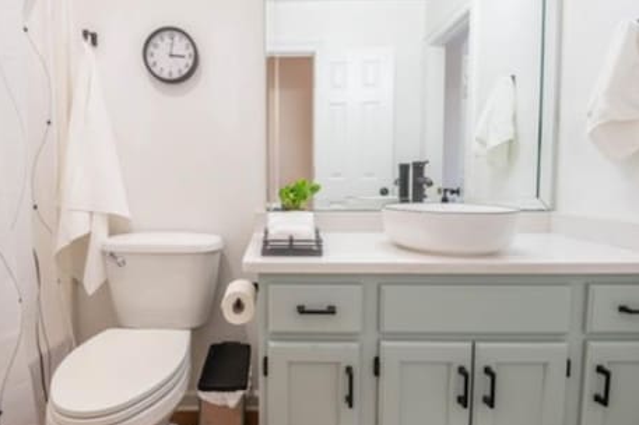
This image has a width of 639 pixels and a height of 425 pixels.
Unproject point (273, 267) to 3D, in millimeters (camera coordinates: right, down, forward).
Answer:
(-136, 156, 1119)

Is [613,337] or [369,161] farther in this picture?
[369,161]

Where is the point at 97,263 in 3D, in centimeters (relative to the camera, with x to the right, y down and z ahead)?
(-87, 20, 146)

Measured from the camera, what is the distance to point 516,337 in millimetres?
1216

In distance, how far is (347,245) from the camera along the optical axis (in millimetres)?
1394

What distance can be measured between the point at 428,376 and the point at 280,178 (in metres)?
0.90

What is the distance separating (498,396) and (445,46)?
1287mm

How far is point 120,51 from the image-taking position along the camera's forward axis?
5.07 feet

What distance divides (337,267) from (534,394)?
2.29ft

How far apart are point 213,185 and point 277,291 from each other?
27.0 inches

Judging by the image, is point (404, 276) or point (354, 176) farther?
point (354, 176)

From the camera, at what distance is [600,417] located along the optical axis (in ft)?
4.14

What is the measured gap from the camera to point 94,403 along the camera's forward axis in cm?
100

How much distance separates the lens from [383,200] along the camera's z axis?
167 centimetres

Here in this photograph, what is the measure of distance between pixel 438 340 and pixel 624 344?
0.53 metres

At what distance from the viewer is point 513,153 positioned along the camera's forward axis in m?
1.74

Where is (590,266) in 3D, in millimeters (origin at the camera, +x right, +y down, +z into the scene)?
(758, 148, 1188)

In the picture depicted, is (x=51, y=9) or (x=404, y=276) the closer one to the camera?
(x=404, y=276)

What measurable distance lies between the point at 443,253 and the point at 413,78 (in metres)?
0.79

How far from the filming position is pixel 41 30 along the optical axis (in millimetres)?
1351

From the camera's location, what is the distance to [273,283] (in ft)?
3.74
